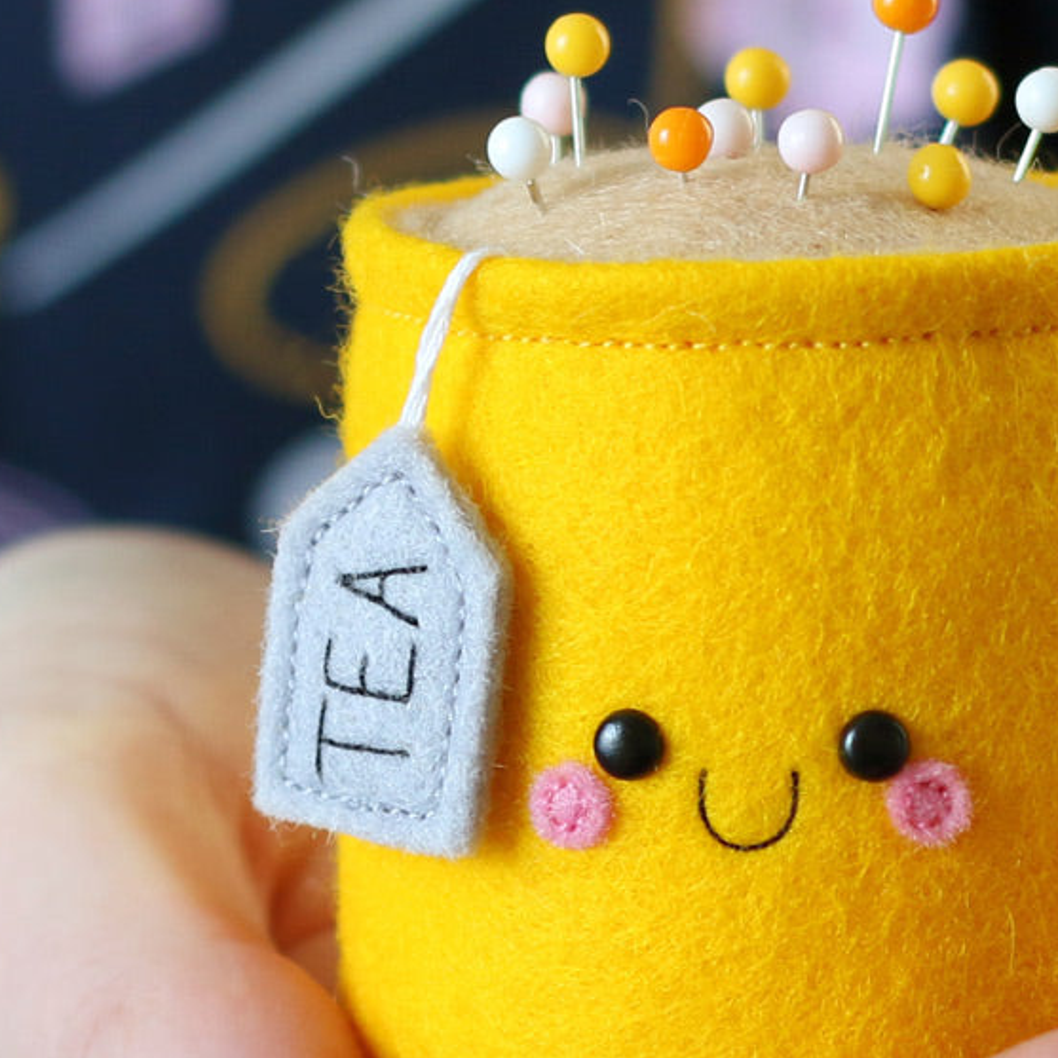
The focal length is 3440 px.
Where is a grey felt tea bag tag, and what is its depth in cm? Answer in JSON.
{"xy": [388, 642], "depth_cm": 25.8}
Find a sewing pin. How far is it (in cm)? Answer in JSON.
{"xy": [901, 21], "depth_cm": 26.1}
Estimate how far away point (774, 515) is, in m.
0.252
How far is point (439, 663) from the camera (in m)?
0.256
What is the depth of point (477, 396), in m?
0.257
